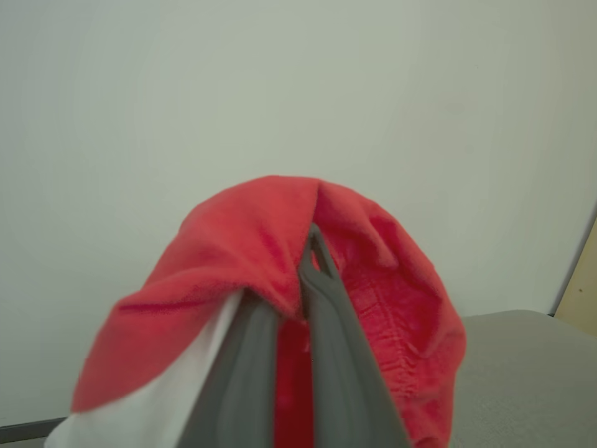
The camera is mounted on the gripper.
What's the distance from my viewpoint to the surface at column 132, row 124, in m? Round it.
About 0.41 meters.
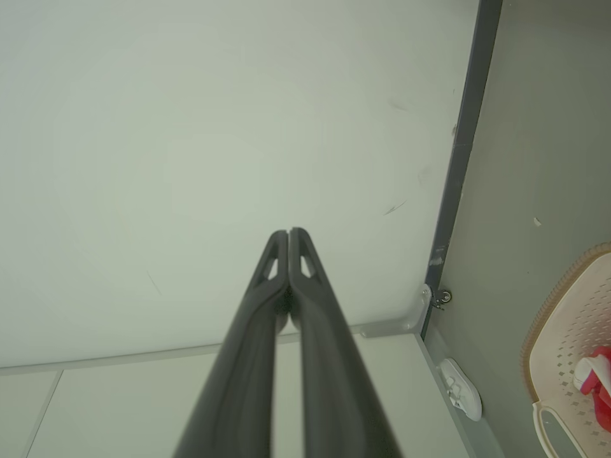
What's the distance from my viewpoint to the surface at column 594, row 267, in m? Round it.
About 0.35 meters.
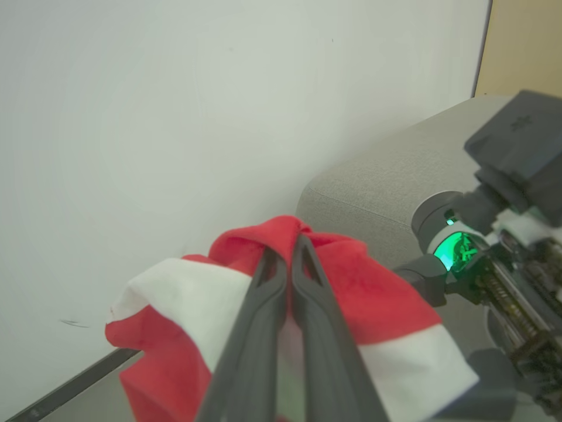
What's the distance from my viewpoint to the surface at column 437, row 135, in m? Round it.
About 0.69 meters.
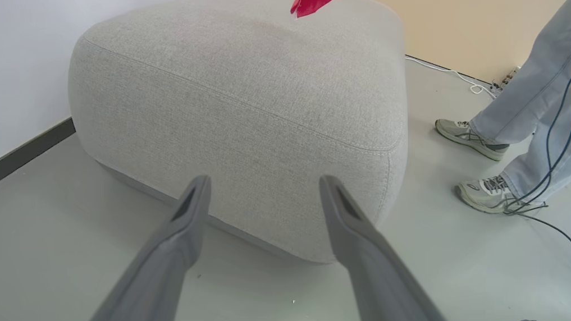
What's the distance from my viewpoint to the surface at column 480, row 170, in m? Round it.
About 0.99 meters.
